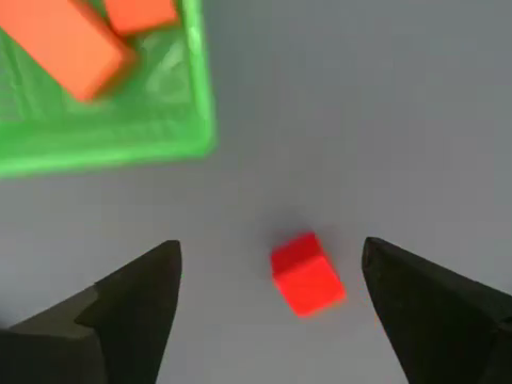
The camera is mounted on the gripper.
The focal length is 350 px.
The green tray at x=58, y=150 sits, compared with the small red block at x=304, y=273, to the left in the photo.
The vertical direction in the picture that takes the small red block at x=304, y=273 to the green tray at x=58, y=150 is up.
